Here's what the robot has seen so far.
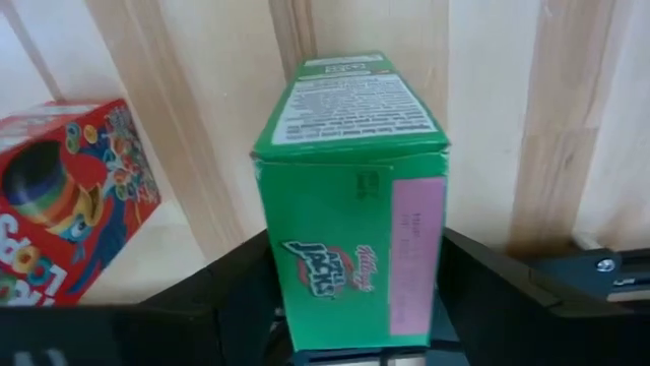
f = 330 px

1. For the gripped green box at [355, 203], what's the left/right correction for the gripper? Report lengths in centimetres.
left: 0.4 cm
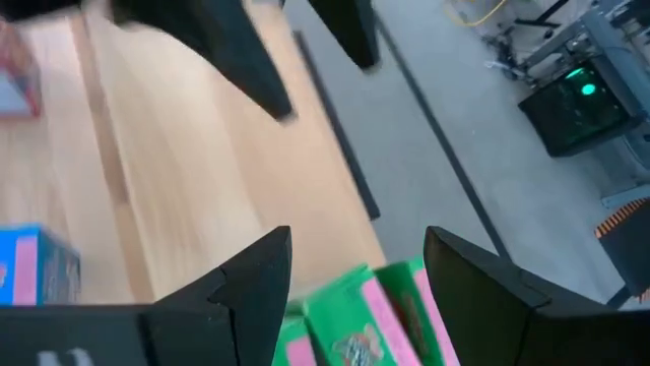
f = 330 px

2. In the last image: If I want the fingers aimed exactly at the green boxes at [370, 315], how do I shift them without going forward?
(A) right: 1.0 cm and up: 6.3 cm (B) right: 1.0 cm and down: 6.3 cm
(B)
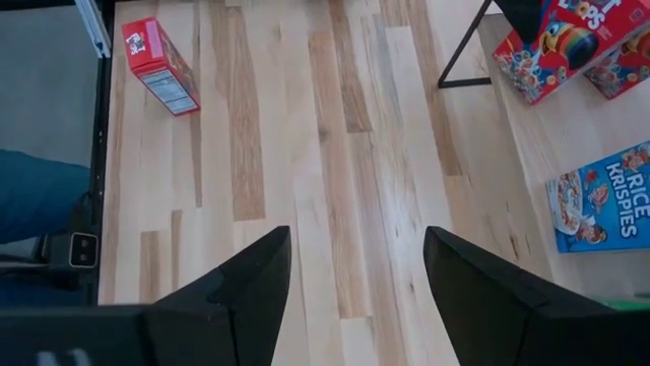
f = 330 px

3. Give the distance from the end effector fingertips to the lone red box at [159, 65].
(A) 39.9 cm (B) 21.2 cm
(A)
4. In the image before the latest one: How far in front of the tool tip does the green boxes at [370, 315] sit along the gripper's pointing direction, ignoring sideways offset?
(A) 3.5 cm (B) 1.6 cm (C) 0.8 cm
(A)
